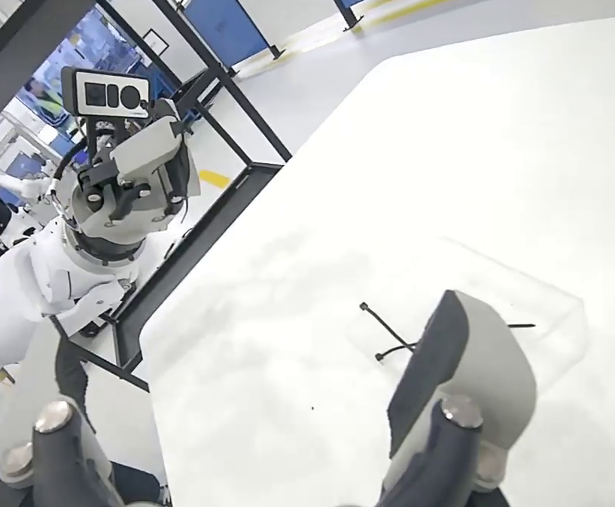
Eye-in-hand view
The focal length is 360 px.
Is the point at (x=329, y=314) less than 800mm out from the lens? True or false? True
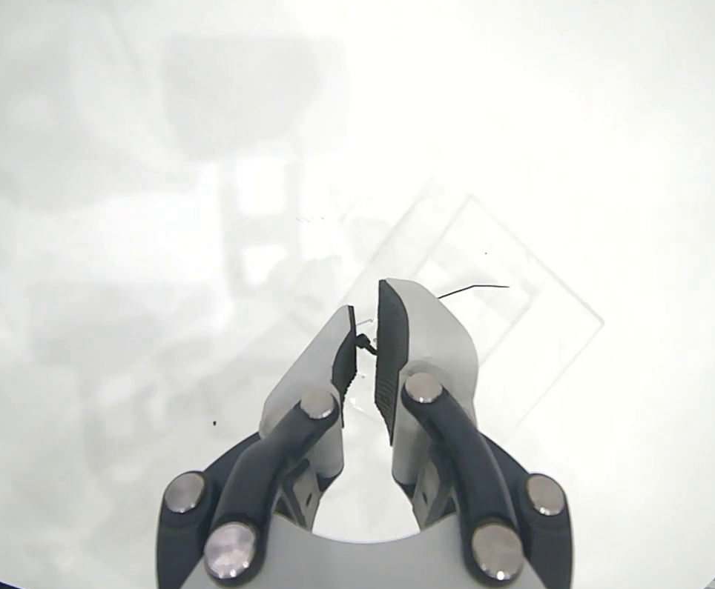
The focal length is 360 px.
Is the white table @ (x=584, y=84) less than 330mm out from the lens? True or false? True
